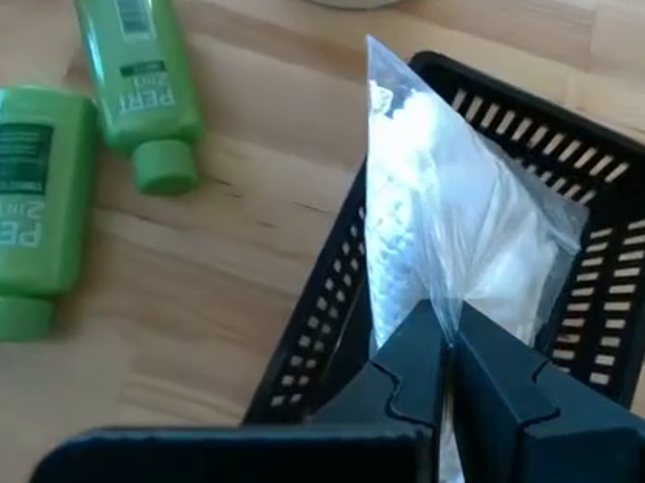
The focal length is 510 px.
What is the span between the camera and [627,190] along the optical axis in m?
0.182

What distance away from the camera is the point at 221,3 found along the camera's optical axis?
0.249 meters

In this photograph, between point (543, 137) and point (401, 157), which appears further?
point (543, 137)

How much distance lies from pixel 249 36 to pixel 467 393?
0.214m

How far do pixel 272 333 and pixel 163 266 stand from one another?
5.3 cm

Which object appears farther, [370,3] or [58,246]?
[370,3]

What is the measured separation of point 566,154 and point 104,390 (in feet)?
0.673

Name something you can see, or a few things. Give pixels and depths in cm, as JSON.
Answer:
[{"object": "black bin", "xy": [592, 263], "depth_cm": 19.0}]

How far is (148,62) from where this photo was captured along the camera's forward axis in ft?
0.705

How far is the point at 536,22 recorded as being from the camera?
248mm

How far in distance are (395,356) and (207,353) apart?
0.502ft

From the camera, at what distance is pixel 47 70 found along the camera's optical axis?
242mm

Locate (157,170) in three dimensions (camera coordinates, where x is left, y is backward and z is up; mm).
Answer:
(63, -208, 28)

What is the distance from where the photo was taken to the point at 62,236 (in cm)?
20.7

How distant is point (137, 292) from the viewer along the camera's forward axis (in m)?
0.220

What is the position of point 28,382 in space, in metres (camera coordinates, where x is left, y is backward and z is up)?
(0.112, -0.214, -0.054)

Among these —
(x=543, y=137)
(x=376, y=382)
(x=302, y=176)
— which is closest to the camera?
(x=376, y=382)

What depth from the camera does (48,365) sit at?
0.215 metres
